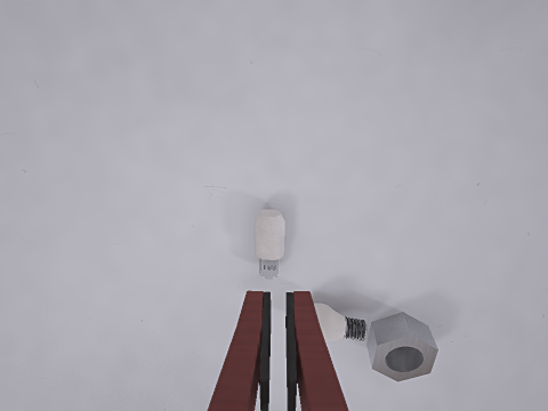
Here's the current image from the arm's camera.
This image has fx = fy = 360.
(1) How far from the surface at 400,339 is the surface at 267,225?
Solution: about 11.3 centimeters
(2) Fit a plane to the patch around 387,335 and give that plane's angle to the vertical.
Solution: about 1°
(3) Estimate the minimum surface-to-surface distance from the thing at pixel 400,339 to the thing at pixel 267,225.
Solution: about 7.7 centimeters
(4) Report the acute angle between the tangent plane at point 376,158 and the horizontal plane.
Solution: about 0°
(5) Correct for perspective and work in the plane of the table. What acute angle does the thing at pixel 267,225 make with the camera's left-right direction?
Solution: about 89°
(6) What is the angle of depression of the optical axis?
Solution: about 62°
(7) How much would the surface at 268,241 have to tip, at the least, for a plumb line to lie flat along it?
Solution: about 90°
